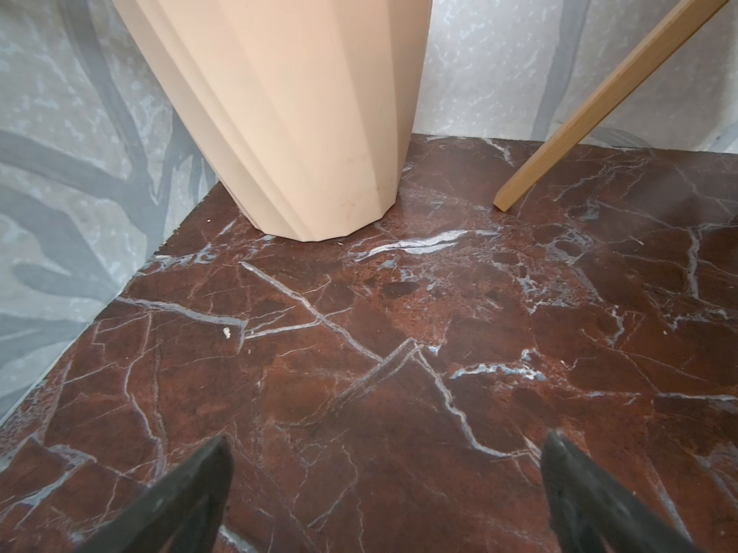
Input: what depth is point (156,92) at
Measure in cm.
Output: 32.3 cm from the camera.
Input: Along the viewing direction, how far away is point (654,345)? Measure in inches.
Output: 7.3 in.
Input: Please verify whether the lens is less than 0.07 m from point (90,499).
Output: No
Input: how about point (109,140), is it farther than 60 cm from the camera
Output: No
